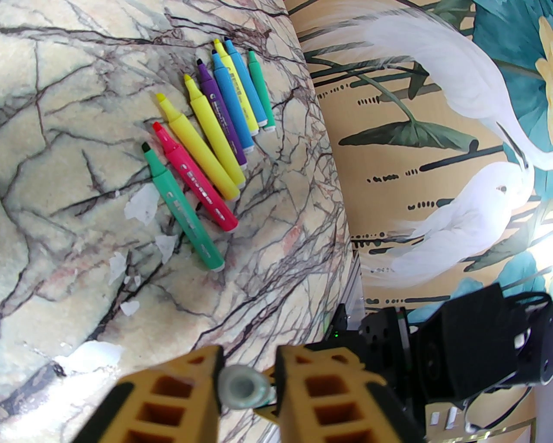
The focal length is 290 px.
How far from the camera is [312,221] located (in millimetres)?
465

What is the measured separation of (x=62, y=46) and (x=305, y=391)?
0.752 feet

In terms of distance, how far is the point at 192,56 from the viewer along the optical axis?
0.257m

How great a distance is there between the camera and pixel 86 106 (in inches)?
6.32

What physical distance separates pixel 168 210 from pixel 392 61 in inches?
23.85

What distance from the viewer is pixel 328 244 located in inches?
20.59

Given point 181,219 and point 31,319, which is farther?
point 181,219

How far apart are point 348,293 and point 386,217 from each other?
218 mm

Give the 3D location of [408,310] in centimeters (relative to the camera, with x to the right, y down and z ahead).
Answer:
(47.2, 29.3, 72.5)

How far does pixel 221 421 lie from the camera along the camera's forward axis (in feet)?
0.752

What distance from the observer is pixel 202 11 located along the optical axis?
0.275 m

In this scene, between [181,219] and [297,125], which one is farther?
[297,125]

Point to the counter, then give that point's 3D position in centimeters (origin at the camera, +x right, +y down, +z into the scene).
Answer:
(65, 86), at (-12.2, -8.3, 14.5)

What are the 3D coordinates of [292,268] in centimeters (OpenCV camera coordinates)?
(5.7, 7.6, 38.7)

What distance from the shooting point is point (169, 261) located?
0.213 metres

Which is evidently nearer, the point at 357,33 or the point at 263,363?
the point at 263,363

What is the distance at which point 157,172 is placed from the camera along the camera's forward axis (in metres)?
0.201

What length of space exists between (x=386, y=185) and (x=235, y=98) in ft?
1.645
